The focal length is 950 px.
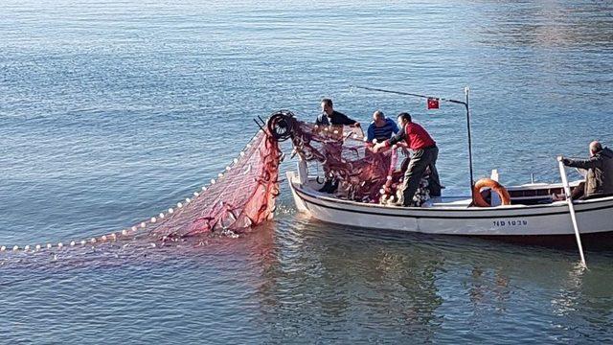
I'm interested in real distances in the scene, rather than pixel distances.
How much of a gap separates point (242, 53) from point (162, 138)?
1648 cm

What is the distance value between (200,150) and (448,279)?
11619mm

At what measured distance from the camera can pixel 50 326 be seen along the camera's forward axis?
15.4m

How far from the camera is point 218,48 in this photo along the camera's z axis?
150 feet

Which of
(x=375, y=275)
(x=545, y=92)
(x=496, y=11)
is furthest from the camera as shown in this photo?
(x=496, y=11)

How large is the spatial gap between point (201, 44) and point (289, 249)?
30343 millimetres

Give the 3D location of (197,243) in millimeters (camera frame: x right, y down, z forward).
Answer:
(-2134, 1401, 18719)

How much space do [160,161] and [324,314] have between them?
11.1 meters

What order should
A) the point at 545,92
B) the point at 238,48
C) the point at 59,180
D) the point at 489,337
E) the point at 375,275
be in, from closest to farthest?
1. the point at 489,337
2. the point at 375,275
3. the point at 59,180
4. the point at 545,92
5. the point at 238,48

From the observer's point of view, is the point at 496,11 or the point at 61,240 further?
the point at 496,11

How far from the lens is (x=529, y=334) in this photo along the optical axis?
14500 millimetres

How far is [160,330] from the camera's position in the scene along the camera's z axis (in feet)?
49.5

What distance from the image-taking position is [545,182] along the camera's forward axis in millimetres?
21953

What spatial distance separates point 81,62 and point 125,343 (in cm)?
2924

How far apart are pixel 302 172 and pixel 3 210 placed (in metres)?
7.23

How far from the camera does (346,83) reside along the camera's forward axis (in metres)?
36.0

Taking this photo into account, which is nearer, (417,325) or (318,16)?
(417,325)

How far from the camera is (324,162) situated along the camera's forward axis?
755 inches

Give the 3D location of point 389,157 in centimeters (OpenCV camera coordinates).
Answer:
(163, -29, 1877)

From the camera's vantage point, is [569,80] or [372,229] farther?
[569,80]

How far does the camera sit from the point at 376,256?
18.0 m

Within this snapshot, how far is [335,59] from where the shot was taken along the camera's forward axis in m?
41.7

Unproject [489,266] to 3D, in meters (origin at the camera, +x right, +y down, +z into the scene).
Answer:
(3.32, 1.71, 17.28)
